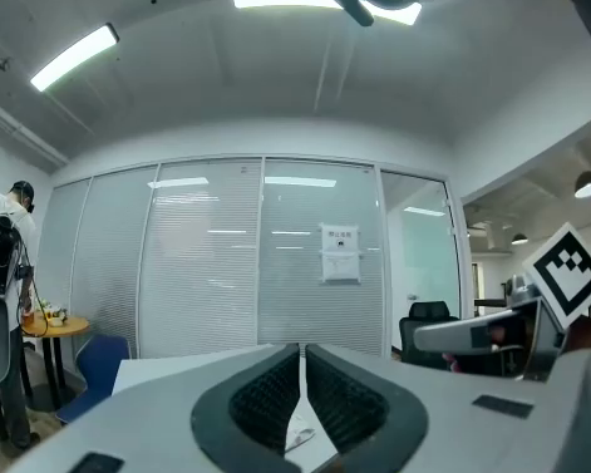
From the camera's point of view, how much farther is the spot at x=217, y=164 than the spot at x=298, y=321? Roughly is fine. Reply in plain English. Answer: The gap is 0.4m.
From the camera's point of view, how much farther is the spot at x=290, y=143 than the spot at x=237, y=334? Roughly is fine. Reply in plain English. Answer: The gap is 0.5m.
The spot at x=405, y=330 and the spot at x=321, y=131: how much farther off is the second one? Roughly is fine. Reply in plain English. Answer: 0.5m behind.
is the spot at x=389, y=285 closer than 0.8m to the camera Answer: No.
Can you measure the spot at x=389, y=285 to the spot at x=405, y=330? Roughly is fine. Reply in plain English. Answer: Best guess: 0.5m.
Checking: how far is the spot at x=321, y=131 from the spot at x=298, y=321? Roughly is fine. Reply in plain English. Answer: About 2.0m apart.
